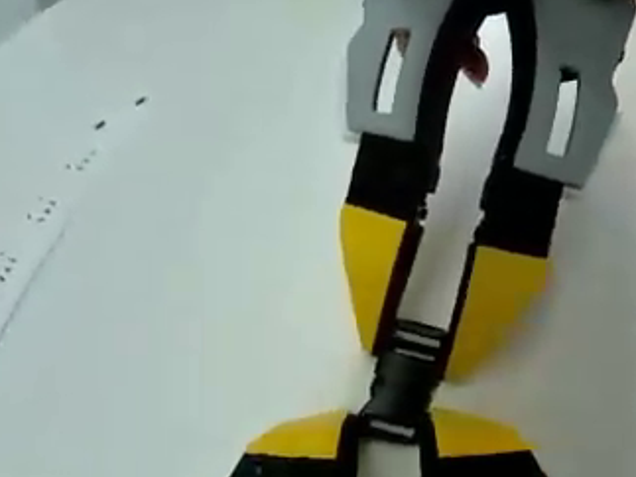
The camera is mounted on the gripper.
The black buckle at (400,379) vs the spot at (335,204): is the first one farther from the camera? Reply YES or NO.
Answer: NO
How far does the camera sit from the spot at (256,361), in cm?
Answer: approximately 14.6 cm
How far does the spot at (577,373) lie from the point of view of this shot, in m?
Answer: approximately 0.123 m
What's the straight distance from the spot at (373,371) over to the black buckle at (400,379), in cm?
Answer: approximately 1.3 cm
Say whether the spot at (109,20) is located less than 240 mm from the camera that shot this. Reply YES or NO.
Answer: NO
